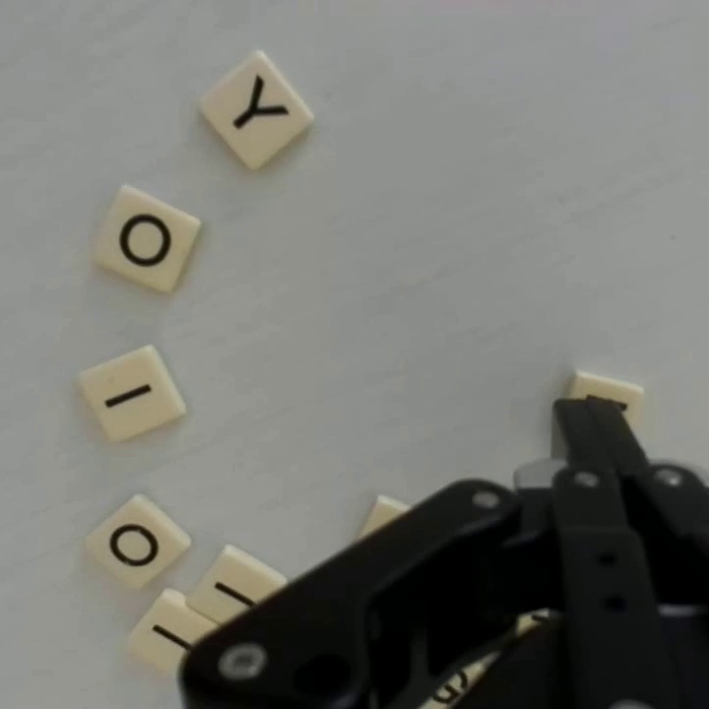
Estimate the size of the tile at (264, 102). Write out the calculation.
True size ≈ 1.9 cm
Edges: (223, 138), (288, 83)
Size in the image = √((288 - 223)² + (138 - 83)²) = 85 px
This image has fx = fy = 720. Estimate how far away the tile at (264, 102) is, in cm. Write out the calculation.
Depth = focal length × true size / size in the image = 720 × 1.9 / 85 = 16.1 cm
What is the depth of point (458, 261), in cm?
17.6
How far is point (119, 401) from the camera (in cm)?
17.1
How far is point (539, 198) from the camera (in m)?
0.175
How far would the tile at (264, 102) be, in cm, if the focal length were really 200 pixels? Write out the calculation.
Depth = focal length × true size / size in the image = 200 × 1.9 / 85 = 4.5 cm
